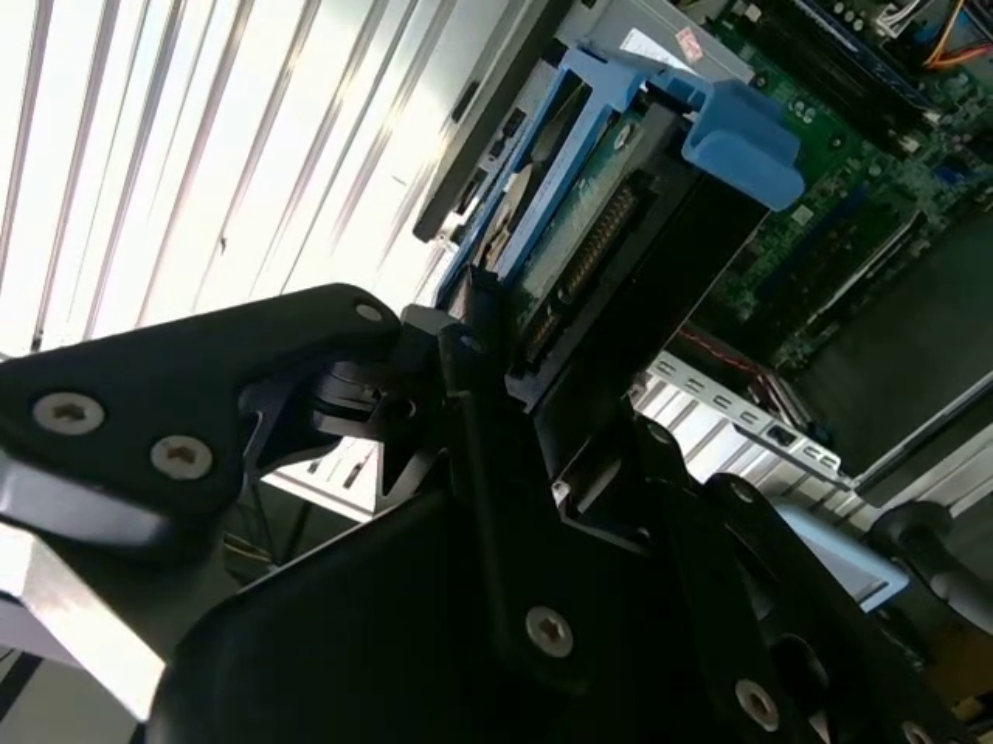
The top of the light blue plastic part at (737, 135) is 384 mm above the work surface.
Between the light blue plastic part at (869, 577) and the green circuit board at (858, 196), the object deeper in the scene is the light blue plastic part.
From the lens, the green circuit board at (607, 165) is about 124 mm away.
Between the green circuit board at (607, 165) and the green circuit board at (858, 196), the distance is 419 mm.
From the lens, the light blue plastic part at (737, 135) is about 96 mm away.
